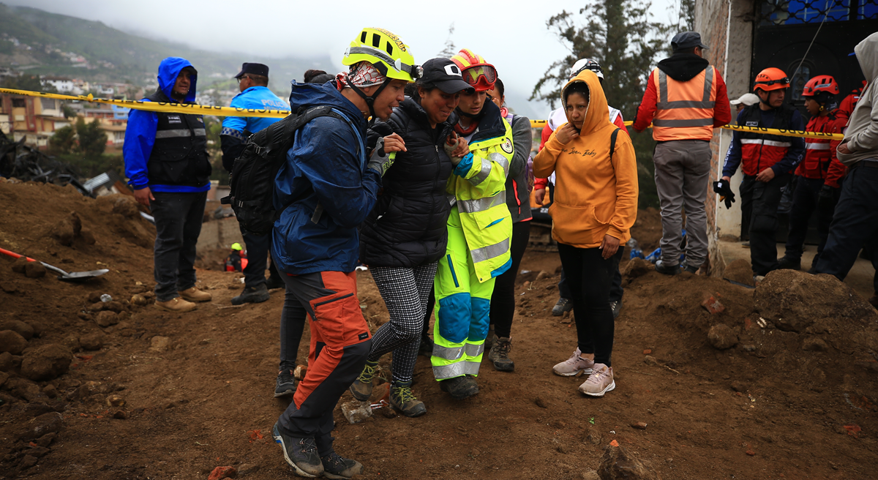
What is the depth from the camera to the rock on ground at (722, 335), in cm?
433.6
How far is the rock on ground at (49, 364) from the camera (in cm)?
376.4
